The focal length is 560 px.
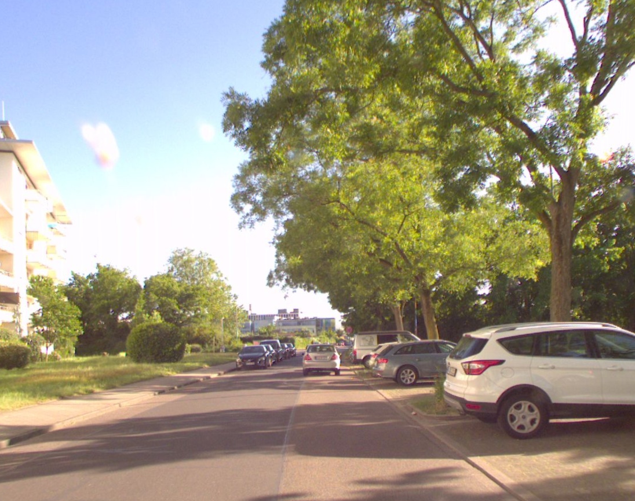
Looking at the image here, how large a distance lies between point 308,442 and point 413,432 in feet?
6.32

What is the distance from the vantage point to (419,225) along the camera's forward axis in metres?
24.5

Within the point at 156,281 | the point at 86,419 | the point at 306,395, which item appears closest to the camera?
the point at 86,419

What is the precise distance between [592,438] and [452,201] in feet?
17.4

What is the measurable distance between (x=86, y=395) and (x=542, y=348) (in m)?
12.8

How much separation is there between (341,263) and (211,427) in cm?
1534

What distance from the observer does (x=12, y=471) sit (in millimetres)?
6441

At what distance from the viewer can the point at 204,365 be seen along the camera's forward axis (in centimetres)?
3442

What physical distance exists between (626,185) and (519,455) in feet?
25.8

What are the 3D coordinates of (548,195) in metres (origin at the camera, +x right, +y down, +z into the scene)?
(4.39, -0.98, 11.29)

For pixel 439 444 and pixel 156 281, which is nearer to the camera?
pixel 439 444

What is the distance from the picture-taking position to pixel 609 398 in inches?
327

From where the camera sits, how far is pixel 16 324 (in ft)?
148

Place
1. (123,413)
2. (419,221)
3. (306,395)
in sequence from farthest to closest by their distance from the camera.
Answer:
(419,221)
(306,395)
(123,413)

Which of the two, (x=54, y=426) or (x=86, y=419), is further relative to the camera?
(x=86, y=419)

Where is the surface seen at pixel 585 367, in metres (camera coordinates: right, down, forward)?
(3.94, 1.73, 8.35)

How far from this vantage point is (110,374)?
2141cm

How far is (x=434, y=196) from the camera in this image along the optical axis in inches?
434

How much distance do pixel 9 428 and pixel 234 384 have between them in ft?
35.3

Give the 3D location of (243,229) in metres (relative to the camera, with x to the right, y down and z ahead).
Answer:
(-3.67, -0.93, 27.60)

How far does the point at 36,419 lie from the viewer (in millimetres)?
10879

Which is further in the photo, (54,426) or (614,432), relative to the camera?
(54,426)

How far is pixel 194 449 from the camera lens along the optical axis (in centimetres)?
737
